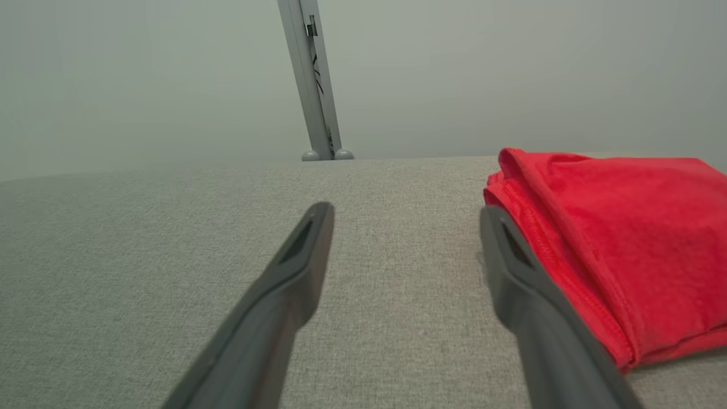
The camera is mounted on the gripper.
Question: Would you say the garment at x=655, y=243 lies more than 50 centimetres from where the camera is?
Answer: no

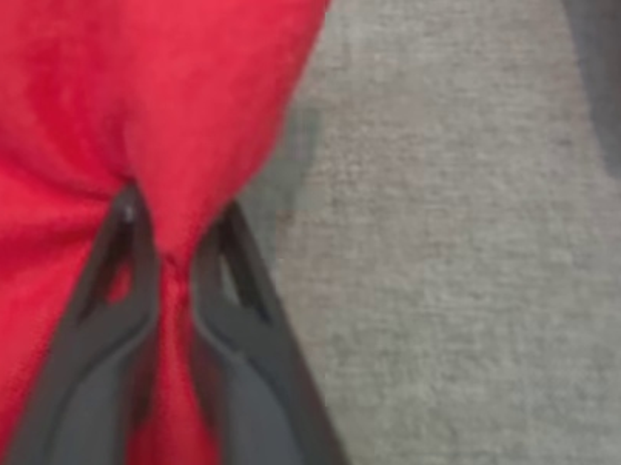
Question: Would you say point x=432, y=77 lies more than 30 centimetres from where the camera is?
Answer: no

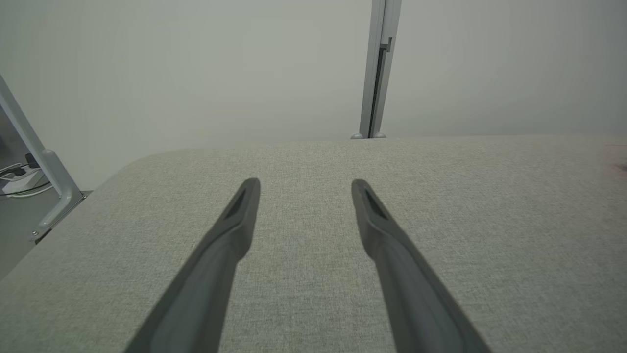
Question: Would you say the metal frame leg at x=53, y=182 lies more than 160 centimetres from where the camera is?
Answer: no

